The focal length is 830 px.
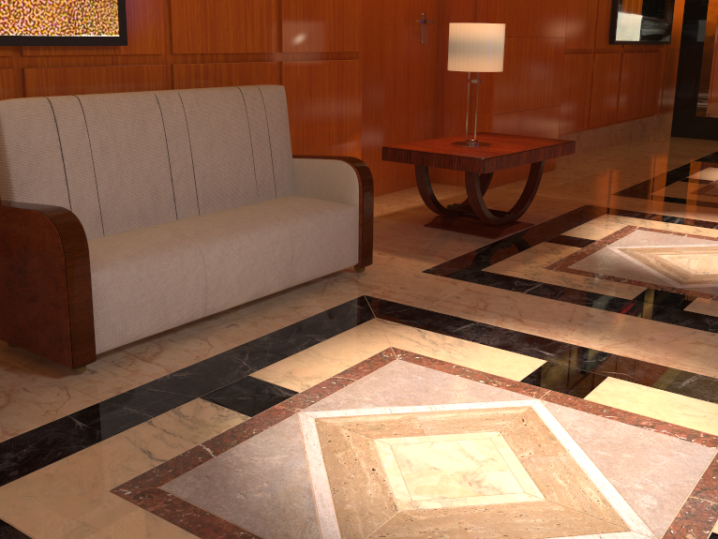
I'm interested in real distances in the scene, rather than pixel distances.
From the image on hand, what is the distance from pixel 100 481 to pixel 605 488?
1381 millimetres

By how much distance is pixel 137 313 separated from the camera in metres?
3.10

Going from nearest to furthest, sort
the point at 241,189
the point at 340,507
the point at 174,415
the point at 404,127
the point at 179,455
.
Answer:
the point at 340,507
the point at 179,455
the point at 174,415
the point at 241,189
the point at 404,127

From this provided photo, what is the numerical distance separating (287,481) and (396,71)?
446 centimetres

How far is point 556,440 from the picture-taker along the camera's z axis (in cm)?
256

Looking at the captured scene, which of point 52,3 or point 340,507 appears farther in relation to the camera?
point 52,3

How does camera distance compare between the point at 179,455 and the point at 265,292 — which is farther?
the point at 265,292

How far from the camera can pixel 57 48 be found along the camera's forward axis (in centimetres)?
350

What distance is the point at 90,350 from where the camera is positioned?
9.72 feet

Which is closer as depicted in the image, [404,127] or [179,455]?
[179,455]

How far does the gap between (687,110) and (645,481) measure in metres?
8.91

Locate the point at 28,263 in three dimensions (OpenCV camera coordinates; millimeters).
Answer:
(-1169, -21, 2947)

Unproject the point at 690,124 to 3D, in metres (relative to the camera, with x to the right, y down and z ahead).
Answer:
(4.11, -1.80, 10.23)

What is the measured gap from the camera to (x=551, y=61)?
7193mm

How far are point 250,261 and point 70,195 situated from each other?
77 cm

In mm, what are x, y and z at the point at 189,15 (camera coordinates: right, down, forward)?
(-831, -1248, 4043)

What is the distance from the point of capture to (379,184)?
20.6 feet

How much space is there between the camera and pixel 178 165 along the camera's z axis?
145 inches

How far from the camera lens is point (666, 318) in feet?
12.1

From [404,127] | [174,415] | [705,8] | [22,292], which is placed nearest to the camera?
[174,415]

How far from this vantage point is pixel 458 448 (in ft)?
8.22

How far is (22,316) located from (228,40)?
75.4 inches

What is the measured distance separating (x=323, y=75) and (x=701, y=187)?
3644mm
